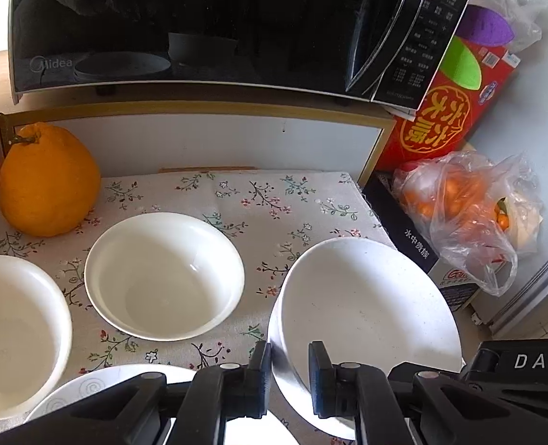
(1) What's the z-distance of point (x=181, y=129) from the camera?
Solution: 378mm.
(2) When you look at this picture and think about how far things are from the camera, which would you say is nearer, point (x=129, y=271) or point (x=442, y=360)?
Solution: Point (x=442, y=360).
(3) Taking depth into account, what's the distance between point (x=277, y=213) and point (x=135, y=100)?
Solution: 195mm.
(4) Let me know the depth of point (x=186, y=135).
Solution: 383mm.
(5) Point (x=135, y=100) or point (x=468, y=315), farther from camera?
Solution: Point (x=468, y=315).
(6) Is point (x=277, y=213) at less than 200mm from the camera?
Solution: Nope.
(7) How far apart are point (x=442, y=360) and point (x=186, y=135) in real space, point to point?
Solution: 334mm.
